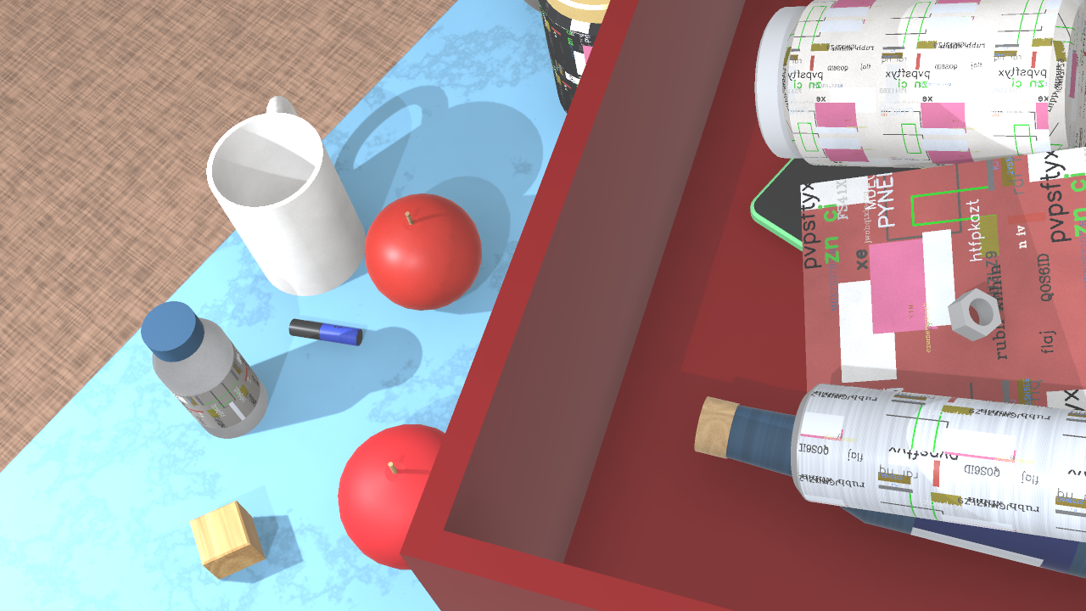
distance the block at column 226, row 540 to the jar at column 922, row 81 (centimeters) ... 43
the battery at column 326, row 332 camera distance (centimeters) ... 80
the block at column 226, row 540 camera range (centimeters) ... 72
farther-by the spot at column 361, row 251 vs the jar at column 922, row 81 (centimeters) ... 20
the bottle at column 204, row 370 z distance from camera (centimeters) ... 72
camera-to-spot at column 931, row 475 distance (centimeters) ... 55
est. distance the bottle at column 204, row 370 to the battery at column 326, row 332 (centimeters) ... 10
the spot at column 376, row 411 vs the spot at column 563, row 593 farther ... spot at column 376, row 411
